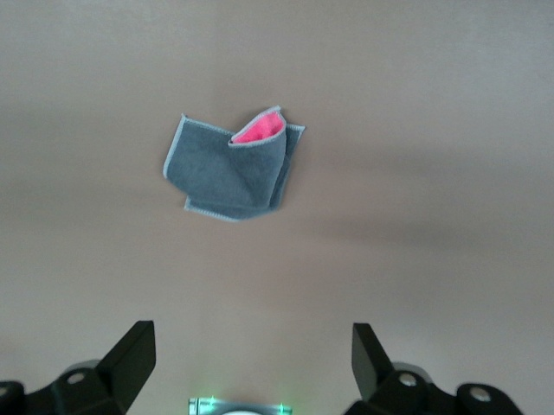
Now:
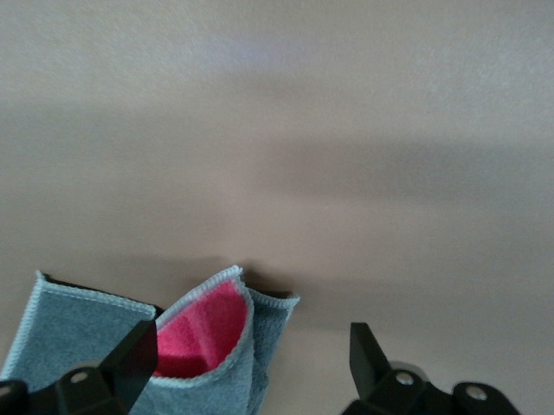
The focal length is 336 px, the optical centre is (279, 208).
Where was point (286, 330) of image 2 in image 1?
[298, 147]
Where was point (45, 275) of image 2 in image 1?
[185, 115]
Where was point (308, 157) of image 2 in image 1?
[311, 58]
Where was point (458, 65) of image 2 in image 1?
[376, 17]
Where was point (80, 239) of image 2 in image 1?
[204, 96]
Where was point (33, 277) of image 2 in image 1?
[180, 116]
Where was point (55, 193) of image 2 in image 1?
[196, 72]
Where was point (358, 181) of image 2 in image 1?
[333, 70]
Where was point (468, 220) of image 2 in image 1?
[382, 91]
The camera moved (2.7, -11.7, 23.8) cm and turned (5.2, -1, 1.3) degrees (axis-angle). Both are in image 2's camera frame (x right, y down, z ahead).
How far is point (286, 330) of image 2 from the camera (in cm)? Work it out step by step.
Match in image 1: (298, 147)
Lens distortion: small
Without the rotation = (298, 147) rotated by (-5.2, 1, -1.3) degrees = (303, 178)
Disparity in y = 178 − 330 = -152 px
Pixels from centre = 178 − 208 = -30 px
Depth = (focal length × move down − pixels from centre × move ahead) ÷ disparity = (336 × (-11.7) − (-30) × 23.8) ÷ (-152) = (-3931.2 − (-714)) ÷ (-152) = -3217.2 ÷ (-152) = 21.2 cm
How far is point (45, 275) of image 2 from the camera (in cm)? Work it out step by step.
Match in image 1: (185, 115)
Lens distortion: small
Without the rotation = (185, 115) rotated by (-5.2, 1, -1.3) degrees = (191, 149)
Disparity in x = 191 − 45 = 146 px
Pixels from centre = 191 − 279 = -88 px
Depth = (focal length × move right − pixels from centre × move ahead) ÷ disparity = (336 × 2.7 − (-88) × 23.8) ÷ 146 = (907.2 − (-2094.4)) ÷ 146 = 3001.6 ÷ 146 = 20.6 cm
